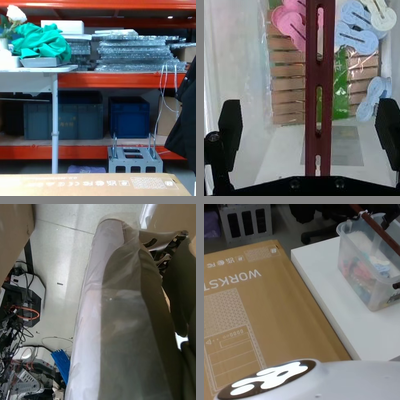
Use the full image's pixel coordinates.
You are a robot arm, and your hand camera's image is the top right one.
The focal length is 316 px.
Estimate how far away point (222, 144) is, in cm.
15.2
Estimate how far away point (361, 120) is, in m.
0.359
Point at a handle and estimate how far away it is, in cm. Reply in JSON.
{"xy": [317, 4], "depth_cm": 18.2}
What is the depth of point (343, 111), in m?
0.363
